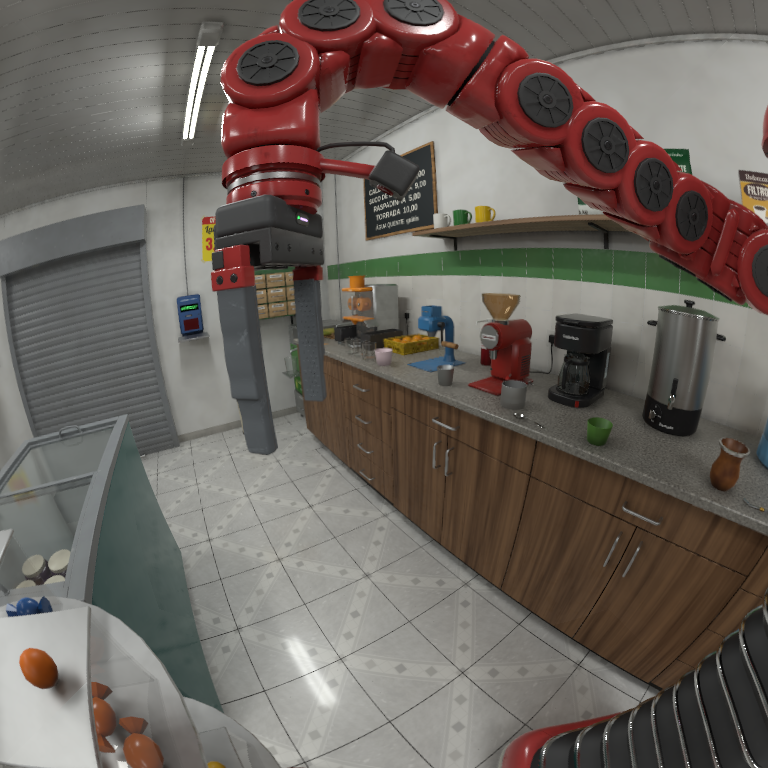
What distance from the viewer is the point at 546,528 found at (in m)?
0.965

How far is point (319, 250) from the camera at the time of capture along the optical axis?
22.5 cm

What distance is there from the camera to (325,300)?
3.337m

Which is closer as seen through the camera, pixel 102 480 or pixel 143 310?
pixel 102 480

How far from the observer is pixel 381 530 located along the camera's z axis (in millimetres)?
1768

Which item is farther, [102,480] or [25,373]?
[25,373]

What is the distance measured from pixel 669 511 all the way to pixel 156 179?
375.2 cm

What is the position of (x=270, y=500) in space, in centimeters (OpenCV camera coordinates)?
(-75.4, 77.4, 203.3)

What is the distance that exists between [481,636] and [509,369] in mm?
1134

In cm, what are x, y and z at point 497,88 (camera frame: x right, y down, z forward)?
(7.8, -20.3, 15.5)

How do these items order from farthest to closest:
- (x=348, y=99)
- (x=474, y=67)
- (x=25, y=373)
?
(x=25, y=373)
(x=348, y=99)
(x=474, y=67)

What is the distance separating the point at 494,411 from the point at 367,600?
3.364 ft

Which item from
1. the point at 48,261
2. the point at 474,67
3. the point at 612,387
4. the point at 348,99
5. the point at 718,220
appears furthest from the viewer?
the point at 48,261

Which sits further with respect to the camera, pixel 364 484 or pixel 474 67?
pixel 364 484

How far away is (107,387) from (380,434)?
2475 millimetres

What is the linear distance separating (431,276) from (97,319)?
2.757 metres

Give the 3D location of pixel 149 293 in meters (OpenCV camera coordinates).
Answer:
(-1.995, -0.770, 2.273)

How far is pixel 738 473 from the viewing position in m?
0.462

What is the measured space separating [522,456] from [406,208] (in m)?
1.779

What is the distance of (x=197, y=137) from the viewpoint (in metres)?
1.591

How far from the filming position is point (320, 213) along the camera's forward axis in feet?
9.986

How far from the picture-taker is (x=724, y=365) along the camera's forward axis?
2.519 ft

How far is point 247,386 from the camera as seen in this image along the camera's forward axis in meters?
0.172
